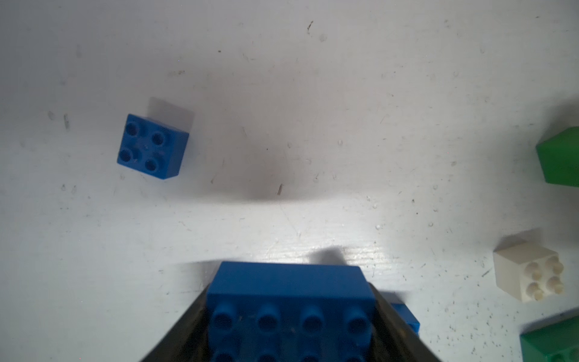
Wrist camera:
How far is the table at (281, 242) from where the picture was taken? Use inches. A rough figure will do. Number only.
6
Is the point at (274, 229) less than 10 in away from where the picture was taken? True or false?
true
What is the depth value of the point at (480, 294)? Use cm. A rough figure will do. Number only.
17
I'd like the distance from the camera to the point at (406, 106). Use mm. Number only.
149
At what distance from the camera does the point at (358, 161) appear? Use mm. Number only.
154
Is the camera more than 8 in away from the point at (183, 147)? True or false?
false
